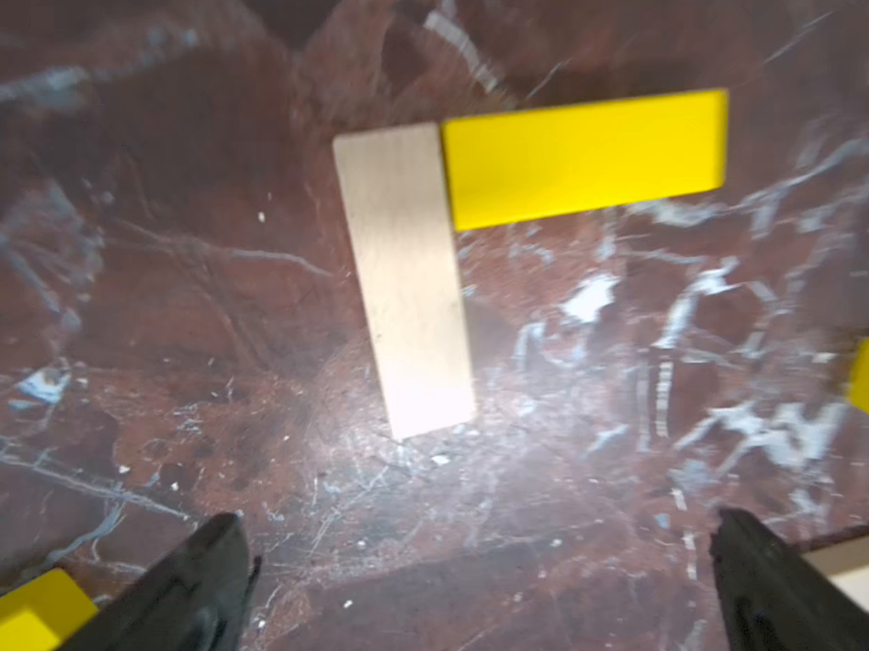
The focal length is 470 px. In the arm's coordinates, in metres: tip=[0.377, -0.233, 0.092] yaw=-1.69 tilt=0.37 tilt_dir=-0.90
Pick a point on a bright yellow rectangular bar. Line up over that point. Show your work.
Bright yellow rectangular bar: pixel (585, 160)
Where the gripper would land: (431, 397)
Gap right in the image ≈ 0.049 m
Gap up in the image ≈ 0.069 m
Image right, in the arm's axes = (cos(yaw), sin(yaw)) = (cos(-1.69), sin(-1.69)) = (-0.119, -0.993)
Image up, in the arm's axes = (-sin(yaw), cos(yaw)) = (0.993, -0.119)
Move = gap right * image right + gap up * image up = 0.049 * (-0.119, -0.993) + 0.069 * (0.993, -0.119) = (0.063, -0.057) m
New position = tip + move = (0.377, -0.233) + (0.063, -0.057) = (0.440, -0.290) m
Distance to move = sqrt(0.063^2 + (-0.057)^2) = 0.085 m
Lined up to begin with (within 0.02 m)? 0.085 >= 0.02, so no
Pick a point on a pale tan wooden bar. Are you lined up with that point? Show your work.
Pale tan wooden bar: pixel (409, 279)
Where the gripper would land: (431, 397)
Gap right in the image ≈ -0.005 m
Gap up in the image ≈ 0.037 m
Image right, in the arm's axes = (cos(yaw), sin(yaw)) = (cos(-1.69), sin(-1.69)) = (-0.119, -0.993)
Image up, in the arm's axes = (-sin(yaw), cos(yaw)) = (0.993, -0.119)
Move = gap right * image right + gap up * image up = -0.005 * (-0.119, -0.993) + 0.037 * (0.993, -0.119) = (0.037, 0.001) m
New position = tip + move = (0.377, -0.233) + (0.037, 0.001) = (0.414, -0.232) m
Distance to move = sqrt(0.037^2 + 0.001^2) = 0.037 m
Lined up (within 0.02 m)? 0.037 >= 0.02, so no
